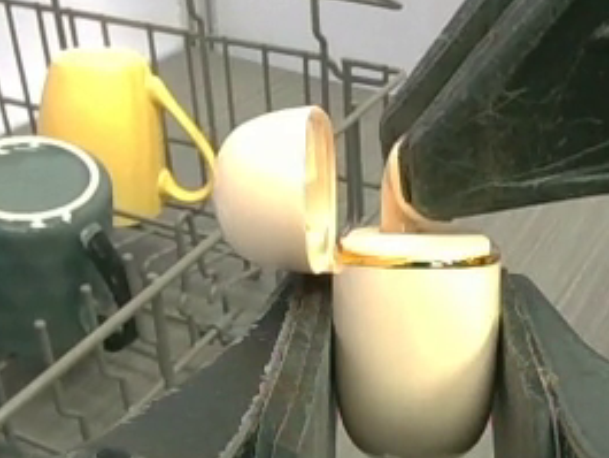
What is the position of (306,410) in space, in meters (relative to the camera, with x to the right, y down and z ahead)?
(0.000, 0.019, 0.097)

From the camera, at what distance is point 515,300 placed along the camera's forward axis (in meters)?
0.12

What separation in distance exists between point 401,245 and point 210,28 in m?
0.95

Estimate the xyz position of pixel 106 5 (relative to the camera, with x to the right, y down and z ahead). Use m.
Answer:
(-0.194, -0.222, 0.923)

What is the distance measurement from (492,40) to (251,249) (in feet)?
0.16

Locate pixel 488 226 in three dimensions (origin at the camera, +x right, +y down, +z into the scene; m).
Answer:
(0.140, -0.002, 0.675)

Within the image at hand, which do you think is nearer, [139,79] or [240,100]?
[139,79]

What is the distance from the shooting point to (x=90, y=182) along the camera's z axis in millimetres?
488

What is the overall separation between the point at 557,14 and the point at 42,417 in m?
0.45

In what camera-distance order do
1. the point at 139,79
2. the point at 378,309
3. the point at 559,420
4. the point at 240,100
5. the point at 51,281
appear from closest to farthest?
the point at 559,420, the point at 378,309, the point at 51,281, the point at 139,79, the point at 240,100

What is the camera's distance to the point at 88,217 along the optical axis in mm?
475

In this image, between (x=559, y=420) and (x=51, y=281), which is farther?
(x=51, y=281)

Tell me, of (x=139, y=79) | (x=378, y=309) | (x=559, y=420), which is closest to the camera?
(x=559, y=420)

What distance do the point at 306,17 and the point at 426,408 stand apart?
86.8 centimetres

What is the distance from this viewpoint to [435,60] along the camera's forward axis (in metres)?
0.15

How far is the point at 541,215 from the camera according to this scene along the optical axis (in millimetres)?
685

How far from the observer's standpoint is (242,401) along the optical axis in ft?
0.30

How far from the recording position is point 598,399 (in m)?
0.09

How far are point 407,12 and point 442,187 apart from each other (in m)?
0.78

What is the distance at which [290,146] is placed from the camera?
0.11 metres

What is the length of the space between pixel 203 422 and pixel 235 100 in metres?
0.81

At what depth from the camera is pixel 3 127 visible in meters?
0.80

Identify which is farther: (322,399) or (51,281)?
(51,281)
